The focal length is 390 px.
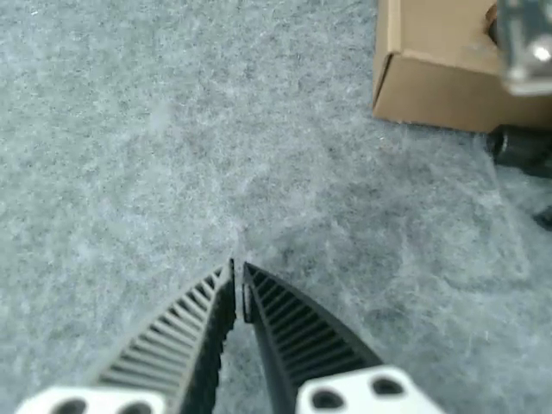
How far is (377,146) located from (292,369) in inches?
4.68

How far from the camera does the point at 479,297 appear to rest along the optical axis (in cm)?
15.0

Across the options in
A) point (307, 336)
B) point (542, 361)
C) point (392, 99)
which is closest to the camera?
point (307, 336)

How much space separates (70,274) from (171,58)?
0.374 feet

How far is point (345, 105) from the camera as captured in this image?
18.5cm

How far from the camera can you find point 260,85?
190 mm

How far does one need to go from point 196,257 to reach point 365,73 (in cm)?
12.0

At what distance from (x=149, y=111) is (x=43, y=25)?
0.084m

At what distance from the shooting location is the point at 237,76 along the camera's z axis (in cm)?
19.2

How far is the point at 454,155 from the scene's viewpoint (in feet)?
0.569

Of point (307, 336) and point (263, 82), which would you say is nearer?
point (307, 336)

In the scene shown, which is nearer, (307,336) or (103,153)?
(307,336)

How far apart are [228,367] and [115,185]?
94 mm

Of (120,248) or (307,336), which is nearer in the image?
(307,336)

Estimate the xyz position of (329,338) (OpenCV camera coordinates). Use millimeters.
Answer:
(13, 30, 92)

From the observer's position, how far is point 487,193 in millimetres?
165

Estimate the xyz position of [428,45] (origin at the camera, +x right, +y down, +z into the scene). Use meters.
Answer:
(0.072, -0.078, 0.185)

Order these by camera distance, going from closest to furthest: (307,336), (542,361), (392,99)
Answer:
(307,336), (542,361), (392,99)

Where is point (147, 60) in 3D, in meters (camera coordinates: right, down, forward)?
(-0.065, -0.075, 0.197)

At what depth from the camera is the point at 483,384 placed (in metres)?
0.139

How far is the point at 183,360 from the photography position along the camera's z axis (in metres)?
0.086

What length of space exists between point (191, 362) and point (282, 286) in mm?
37

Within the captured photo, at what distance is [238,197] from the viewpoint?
0.170 meters
